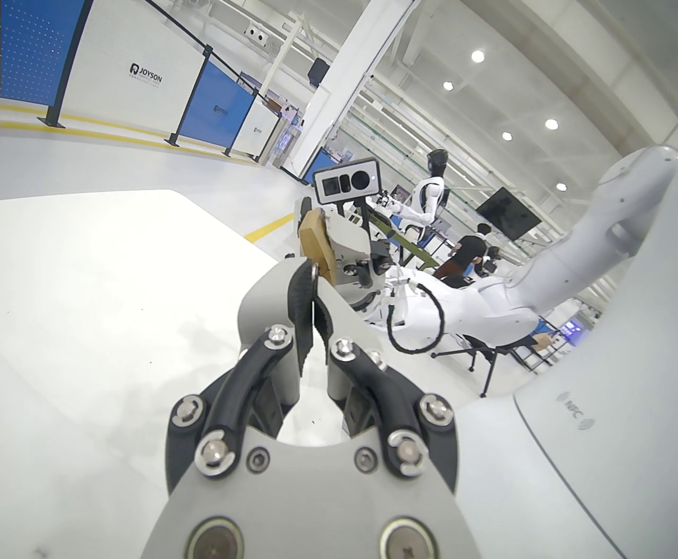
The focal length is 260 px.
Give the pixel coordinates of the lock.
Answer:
[316,238]

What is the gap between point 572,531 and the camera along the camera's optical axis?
0.203 meters

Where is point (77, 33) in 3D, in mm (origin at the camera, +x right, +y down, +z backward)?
(-1734, -1782, -1521)

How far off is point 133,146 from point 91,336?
10.311 feet

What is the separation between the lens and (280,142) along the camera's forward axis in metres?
6.211

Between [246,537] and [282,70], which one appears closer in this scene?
[246,537]

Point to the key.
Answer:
(315, 274)

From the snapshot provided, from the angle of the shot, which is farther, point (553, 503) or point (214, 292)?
point (214, 292)

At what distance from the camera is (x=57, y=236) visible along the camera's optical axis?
1.079ft

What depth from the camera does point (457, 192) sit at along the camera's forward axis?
21.617 ft

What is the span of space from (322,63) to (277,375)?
24.866ft

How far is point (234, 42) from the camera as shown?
5.964 meters

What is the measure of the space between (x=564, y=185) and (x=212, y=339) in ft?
28.236

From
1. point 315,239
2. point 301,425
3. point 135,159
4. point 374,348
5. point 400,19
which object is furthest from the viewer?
point 400,19

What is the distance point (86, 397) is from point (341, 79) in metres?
6.826

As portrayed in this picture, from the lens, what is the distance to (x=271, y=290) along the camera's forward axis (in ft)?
0.381

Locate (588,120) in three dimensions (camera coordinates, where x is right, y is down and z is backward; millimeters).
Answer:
(5658, -3407, -4768)

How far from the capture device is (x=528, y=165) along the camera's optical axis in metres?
5.966

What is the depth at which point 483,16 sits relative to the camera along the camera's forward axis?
461.8cm
